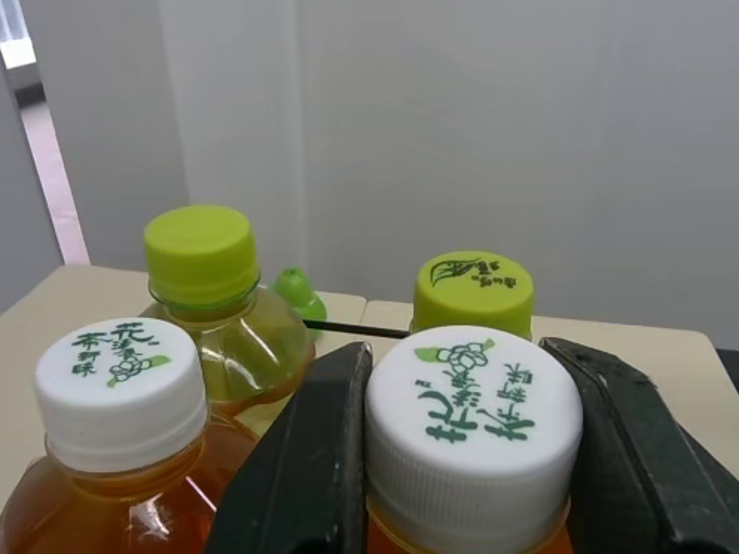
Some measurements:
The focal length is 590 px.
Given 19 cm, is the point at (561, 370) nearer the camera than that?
Yep
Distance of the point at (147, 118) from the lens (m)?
0.775 m or so.
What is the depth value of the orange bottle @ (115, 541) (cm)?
The orange bottle @ (115, 541) sits about 11.7 cm away.
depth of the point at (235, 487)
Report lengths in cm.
The camera is 6.2 cm from the point at (235, 487).
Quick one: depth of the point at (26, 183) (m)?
It's roughly 0.768 m from the lens.
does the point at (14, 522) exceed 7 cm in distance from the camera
Yep
